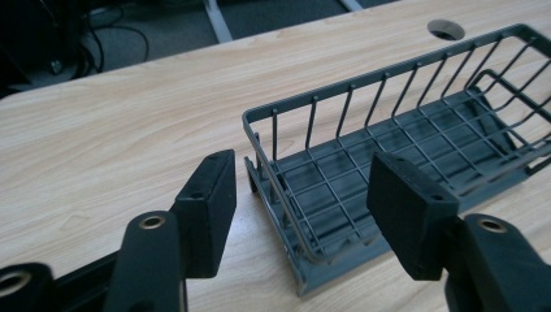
(1) depth of pixel <208, 73> relative to pixel <487, 186>, how much more
I need it in cm. No need to be exact. Tell me briefly.
Solution: Pixel <208, 73> sits 8 cm further back.
(2) Hey, which is nearer the camera, pixel <172, 25> or pixel <493, 120>? Tell me briefly.
Solution: Pixel <493, 120> is closer to the camera.
(3) Tell me how far into the scene pixel <298, 133> sits, measured from the camera. I need it in cm. No need to be exact. Tell me briefly.
Solution: It's about 28 cm away.
(4) Looking at this photo, what's the depth of pixel <198, 107>? I need it in cm. No need to be exact. Tell me briefly.
Solution: Roughly 30 cm.
(5) How far from the camera would you say pixel <30, 164> is? I need it in cm. No need to be exact. Tell me briefly.
Solution: Estimated at 26 cm.
(6) So how far is pixel <198, 107> from pixel <487, 186>? I need it in cm. No need to be exact. Tell me briefly.
Solution: ~29 cm
